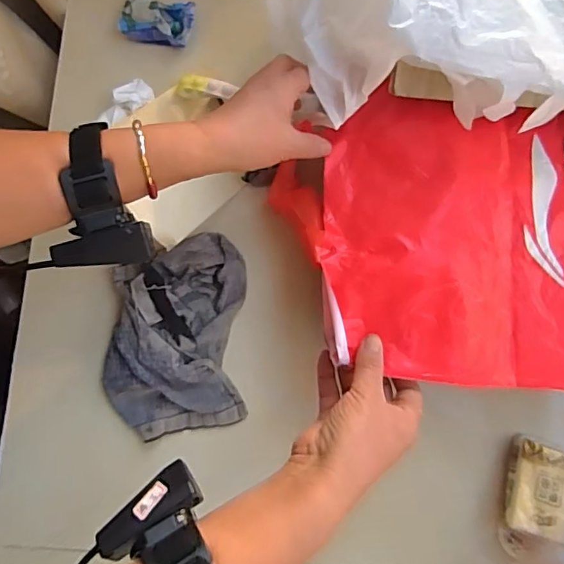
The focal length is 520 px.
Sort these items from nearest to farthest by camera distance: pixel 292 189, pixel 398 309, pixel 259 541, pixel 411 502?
pixel 259 541
pixel 398 309
pixel 292 189
pixel 411 502

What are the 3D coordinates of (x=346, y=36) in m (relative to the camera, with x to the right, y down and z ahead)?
(0.052, -0.200, 0.388)

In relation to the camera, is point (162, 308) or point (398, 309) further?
point (162, 308)

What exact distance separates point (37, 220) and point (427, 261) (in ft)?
0.99

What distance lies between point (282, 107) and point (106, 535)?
1.061ft

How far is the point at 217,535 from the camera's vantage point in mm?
354

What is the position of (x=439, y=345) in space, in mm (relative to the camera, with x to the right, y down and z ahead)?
(128, 45, 439)

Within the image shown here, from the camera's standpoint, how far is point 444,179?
1.431 ft

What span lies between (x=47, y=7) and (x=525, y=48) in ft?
1.58

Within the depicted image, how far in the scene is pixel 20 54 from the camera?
20.03 inches

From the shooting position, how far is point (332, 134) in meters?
0.46

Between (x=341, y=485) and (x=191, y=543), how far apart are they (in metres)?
0.10

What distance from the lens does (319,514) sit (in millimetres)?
359

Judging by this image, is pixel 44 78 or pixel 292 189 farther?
pixel 44 78

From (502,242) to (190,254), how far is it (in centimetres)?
28.4

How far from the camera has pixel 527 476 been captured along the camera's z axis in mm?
507

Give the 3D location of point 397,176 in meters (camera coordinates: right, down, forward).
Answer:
(0.100, -0.097, 0.441)

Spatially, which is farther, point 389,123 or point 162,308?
point 162,308

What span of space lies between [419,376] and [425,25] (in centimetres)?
27.3

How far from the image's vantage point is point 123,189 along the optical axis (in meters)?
0.37

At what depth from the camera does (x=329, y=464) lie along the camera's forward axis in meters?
0.38

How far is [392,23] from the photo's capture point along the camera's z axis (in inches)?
13.76

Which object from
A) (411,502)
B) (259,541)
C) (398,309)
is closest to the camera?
(259,541)
